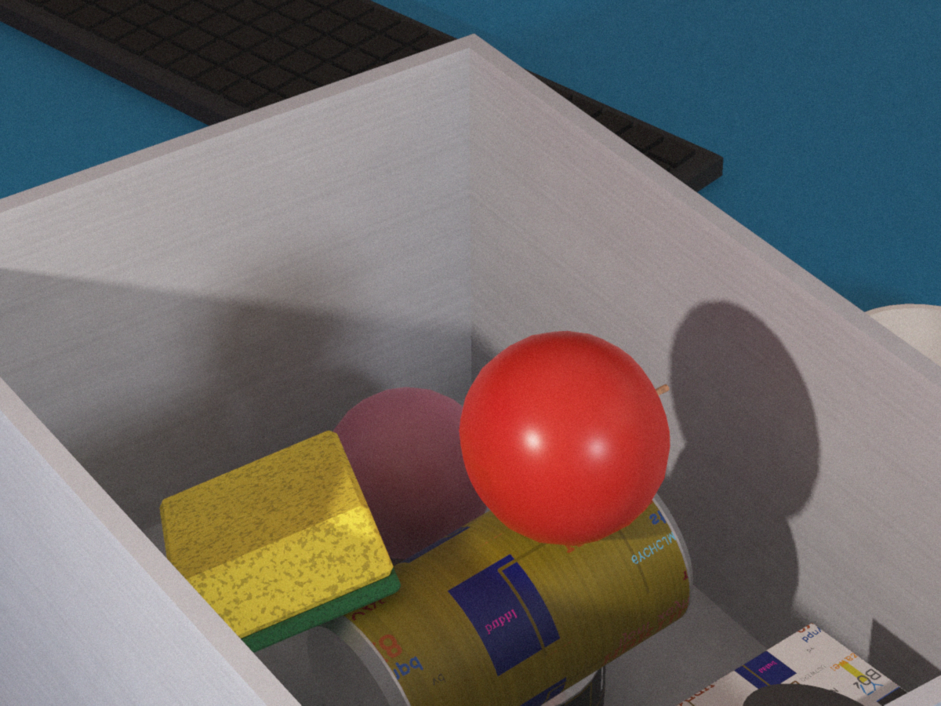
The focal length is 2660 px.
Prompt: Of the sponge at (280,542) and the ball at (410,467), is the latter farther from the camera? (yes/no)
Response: Yes

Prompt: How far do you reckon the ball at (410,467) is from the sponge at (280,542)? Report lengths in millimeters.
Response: 143

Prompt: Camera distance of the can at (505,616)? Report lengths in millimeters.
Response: 876

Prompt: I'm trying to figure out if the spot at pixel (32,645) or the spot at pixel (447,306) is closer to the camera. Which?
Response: spot at pixel (32,645)

